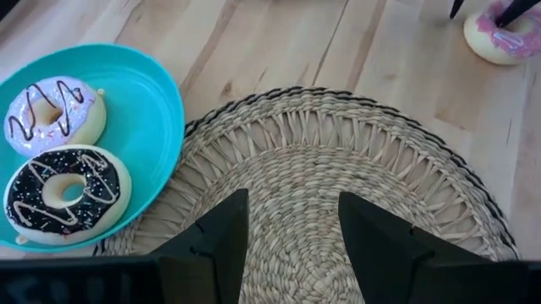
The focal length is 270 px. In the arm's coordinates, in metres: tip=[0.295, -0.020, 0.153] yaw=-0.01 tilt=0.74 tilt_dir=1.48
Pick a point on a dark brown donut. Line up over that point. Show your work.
Dark brown donut: pixel (68, 190)
Where the gripper would land: (272, 237)
Error right in the image ≈ -0.178 m
Error up in the image ≈ 0.036 m
Image right, in the arm's axes = (cos(yaw), sin(yaw)) = (cos(-0.01), sin(-0.01)) = (1.000, -0.010)
Image up, in the arm's axes = (-sin(yaw), cos(yaw)) = (0.010, 1.000)
Move = error right * image right + error up * image up = -0.178 * (1.000, -0.010) + 0.036 * (0.010, 1.000) = (-0.178, 0.038) m
Target = tip + move = (0.295, -0.020) + (-0.178, 0.038) = (0.117, 0.018) m
Distance to move = sqrt((-0.178)^2 + 0.038^2) = 0.182 m
Lined up to begin with (within 0.02 m)? 0.182 >= 0.02, so no
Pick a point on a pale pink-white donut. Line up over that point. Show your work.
Pale pink-white donut: pixel (483, 38)
Where the gripper would land: (272, 237)
Error right in the image ≈ 0.230 m
Error up in the image ≈ 0.208 m
Image right, in the arm's axes = (cos(yaw), sin(yaw)) = (cos(-0.01), sin(-0.01)) = (1.000, -0.010)
Image up, in the arm's axes = (-sin(yaw), cos(yaw)) = (0.010, 1.000)
Move = error right * image right + error up * image up = 0.230 * (1.000, -0.010) + 0.208 * (0.010, 1.000) = (0.232, 0.206) m
Target = tip + move = (0.295, -0.020) + (0.232, 0.206) = (0.527, 0.186) m
Distance to move = sqrt(0.232^2 + 0.206^2) = 0.310 m
Lined up to begin with (within 0.02 m)? 0.310 >= 0.02, so no
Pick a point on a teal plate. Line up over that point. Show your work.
Teal plate: pixel (161, 127)
Where the gripper would land: (272, 237)
Error right in the image ≈ -0.110 m
Error up in the image ≈ 0.103 m
Image right, in the arm's axes = (cos(yaw), sin(yaw)) = (cos(-0.01), sin(-0.01)) = (1.000, -0.010)
Image up, in the arm's axes = (-sin(yaw), cos(yaw)) = (0.010, 1.000)
Move = error right * image right + error up * image up = -0.110 * (1.000, -0.010) + 0.103 * (0.010, 1.000) = (-0.109, 0.104) m
Target = tip + move = (0.295, -0.020) + (-0.109, 0.104) = (0.186, 0.084) m
Distance to move = sqrt((-0.109)^2 + 0.104^2) = 0.151 m
Lined up to begin with (within 0.02 m)? 0.151 >= 0.02, so no
